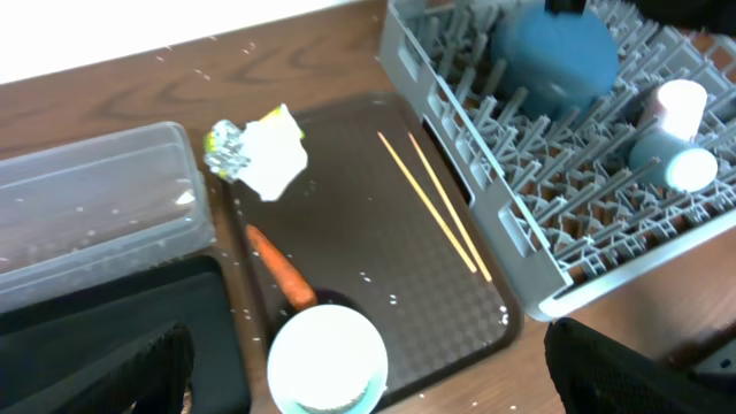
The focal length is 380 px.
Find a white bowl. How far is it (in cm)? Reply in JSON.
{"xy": [328, 327], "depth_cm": 40.5}
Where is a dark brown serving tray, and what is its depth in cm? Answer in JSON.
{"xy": [349, 222], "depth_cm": 49.1}
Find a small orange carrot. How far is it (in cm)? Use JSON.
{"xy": [297, 291], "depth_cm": 42.3}
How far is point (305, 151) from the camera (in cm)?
53.2
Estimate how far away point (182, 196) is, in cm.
48.6
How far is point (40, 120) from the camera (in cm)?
52.0
